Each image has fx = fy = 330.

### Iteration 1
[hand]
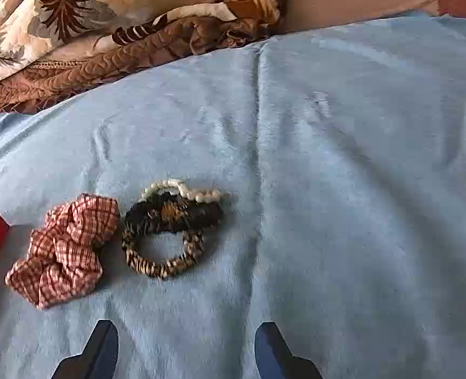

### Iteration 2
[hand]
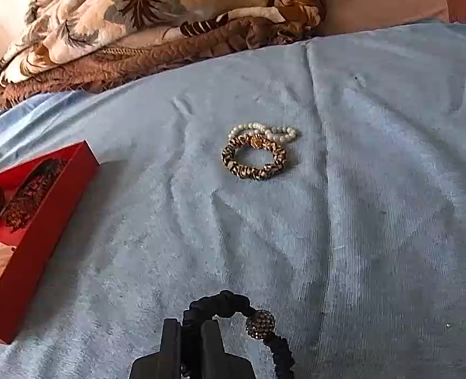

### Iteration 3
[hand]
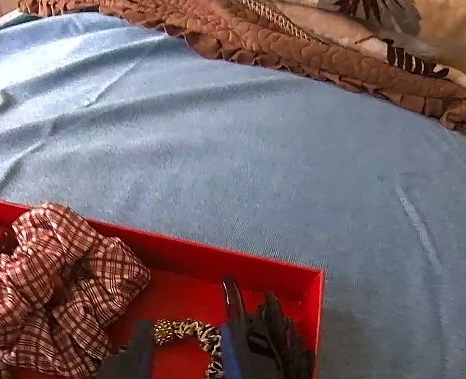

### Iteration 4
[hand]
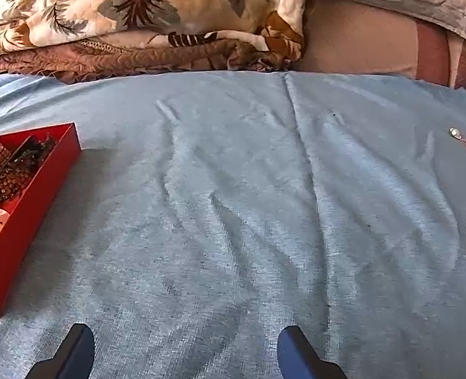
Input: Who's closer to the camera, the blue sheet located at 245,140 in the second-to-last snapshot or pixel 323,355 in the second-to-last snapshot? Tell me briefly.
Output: Pretty sure it's pixel 323,355 in the second-to-last snapshot.
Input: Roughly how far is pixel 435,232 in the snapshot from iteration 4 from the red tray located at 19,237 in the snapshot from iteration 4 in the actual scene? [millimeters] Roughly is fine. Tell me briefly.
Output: It comes to 337 mm.
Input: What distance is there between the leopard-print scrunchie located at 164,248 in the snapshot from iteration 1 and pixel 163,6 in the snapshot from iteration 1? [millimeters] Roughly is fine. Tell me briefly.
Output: 367 mm or so.
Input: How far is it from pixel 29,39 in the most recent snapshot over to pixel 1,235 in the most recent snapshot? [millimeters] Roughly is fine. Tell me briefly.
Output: The distance is about 540 mm.
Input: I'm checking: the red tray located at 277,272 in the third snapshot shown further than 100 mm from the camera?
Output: Yes
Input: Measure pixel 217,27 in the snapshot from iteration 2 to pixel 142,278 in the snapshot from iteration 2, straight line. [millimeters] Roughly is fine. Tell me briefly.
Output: Just about 469 mm.
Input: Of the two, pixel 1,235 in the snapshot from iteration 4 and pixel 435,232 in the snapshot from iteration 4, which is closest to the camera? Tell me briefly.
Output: Pixel 1,235 in the snapshot from iteration 4, by the look of it.
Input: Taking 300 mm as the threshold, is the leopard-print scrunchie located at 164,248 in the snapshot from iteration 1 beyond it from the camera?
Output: No
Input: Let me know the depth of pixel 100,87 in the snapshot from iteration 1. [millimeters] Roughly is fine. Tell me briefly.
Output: It's about 467 mm away.
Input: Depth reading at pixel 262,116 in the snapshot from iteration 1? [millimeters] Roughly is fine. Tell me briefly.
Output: The camera is 279 mm from pixel 262,116 in the snapshot from iteration 1.
